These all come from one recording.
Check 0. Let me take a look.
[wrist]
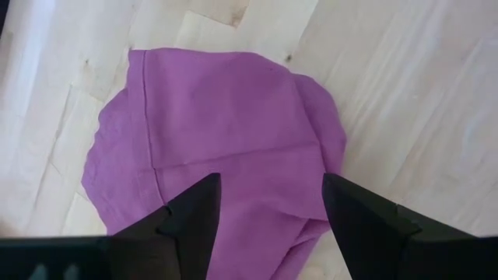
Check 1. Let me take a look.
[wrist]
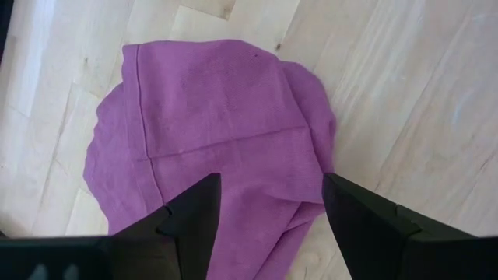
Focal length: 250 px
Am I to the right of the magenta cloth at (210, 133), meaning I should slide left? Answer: yes
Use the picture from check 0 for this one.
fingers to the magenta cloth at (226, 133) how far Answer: 62 millimetres
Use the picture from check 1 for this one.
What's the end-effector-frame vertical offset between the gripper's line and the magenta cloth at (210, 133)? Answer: up: 4 millimetres
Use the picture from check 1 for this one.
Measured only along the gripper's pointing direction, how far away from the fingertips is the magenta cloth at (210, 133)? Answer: 62 millimetres
